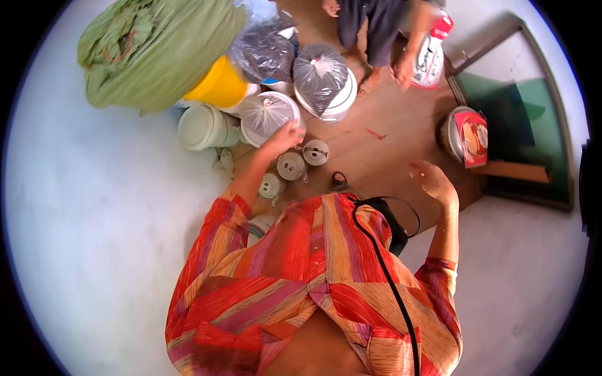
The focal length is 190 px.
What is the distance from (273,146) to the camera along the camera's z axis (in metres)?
0.438

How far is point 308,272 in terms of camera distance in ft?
0.741

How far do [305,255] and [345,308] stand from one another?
0.095 meters

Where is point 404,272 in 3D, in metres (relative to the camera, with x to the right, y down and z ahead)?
(0.143, 0.115, 0.219)

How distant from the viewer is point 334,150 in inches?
49.71

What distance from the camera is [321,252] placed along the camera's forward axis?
0.870ft

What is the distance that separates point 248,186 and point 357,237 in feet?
0.827

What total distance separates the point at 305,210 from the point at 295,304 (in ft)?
0.915

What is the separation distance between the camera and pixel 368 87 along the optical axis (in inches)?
45.71

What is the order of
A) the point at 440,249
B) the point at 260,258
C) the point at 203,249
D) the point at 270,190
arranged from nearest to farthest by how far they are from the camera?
1. the point at 260,258
2. the point at 203,249
3. the point at 440,249
4. the point at 270,190

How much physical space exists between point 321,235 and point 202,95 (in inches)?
33.26

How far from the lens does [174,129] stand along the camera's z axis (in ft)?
3.531

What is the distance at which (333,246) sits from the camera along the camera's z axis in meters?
0.280

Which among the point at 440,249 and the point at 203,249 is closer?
the point at 203,249

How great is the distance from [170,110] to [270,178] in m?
0.838

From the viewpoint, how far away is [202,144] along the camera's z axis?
1.106 meters

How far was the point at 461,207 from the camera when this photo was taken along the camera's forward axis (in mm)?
1104

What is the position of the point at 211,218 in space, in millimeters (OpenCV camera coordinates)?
(-175, 58, 348)

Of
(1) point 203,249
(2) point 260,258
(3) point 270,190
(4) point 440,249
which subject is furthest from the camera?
(3) point 270,190

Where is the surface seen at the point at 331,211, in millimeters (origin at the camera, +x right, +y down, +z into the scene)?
(67, 50, 421)

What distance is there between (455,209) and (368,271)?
0.263 meters

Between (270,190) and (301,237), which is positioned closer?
(301,237)

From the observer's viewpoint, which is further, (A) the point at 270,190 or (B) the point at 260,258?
(A) the point at 270,190
